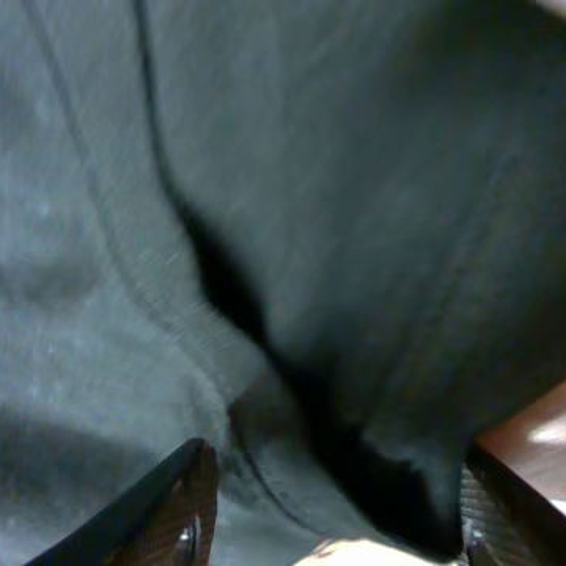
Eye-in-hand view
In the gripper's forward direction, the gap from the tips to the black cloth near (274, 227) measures 0.015 m.
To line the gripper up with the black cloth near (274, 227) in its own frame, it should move 0.010 m to the left and 0.042 m up.
